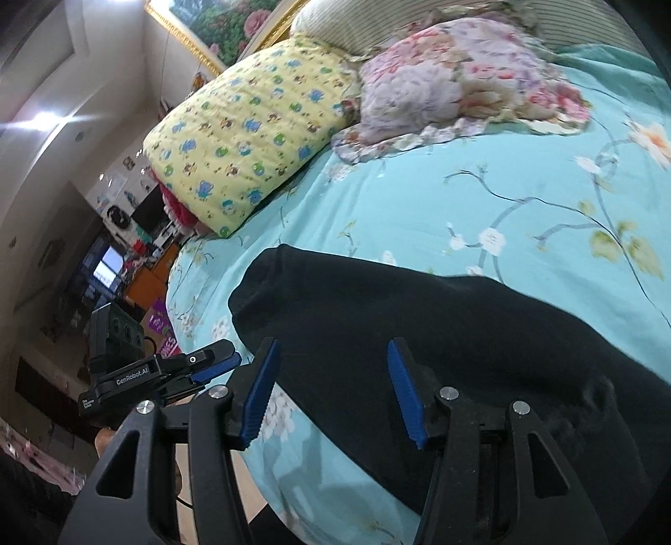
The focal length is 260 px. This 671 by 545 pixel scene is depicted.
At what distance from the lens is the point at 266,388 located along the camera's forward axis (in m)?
0.094

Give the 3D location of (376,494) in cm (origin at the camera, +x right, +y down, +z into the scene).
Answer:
(3.0, 15.2, 13.1)

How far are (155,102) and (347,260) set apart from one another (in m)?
2.991

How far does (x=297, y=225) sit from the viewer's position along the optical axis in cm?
40.7

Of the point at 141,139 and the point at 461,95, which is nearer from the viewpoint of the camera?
the point at 461,95

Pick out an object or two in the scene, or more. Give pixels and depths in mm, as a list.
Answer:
- yellow pillow (248,126): 449 mm

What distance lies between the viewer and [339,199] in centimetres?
40.0

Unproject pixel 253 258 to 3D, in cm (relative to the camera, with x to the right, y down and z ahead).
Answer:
(-14.0, -3.2, 44.0)

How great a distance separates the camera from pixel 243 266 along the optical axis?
43.6cm

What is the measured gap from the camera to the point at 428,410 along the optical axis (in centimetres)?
7.1

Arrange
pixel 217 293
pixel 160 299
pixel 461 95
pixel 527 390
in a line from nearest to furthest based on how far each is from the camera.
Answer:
pixel 527 390
pixel 461 95
pixel 217 293
pixel 160 299

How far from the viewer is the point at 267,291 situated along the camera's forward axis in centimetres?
29.5

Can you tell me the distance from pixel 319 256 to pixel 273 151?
31.1 cm

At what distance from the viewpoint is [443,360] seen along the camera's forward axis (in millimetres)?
159

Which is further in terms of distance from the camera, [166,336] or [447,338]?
[166,336]

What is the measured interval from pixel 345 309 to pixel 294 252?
0.338 feet

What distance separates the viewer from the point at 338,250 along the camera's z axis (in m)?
0.329

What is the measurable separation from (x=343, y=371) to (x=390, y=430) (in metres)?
0.067
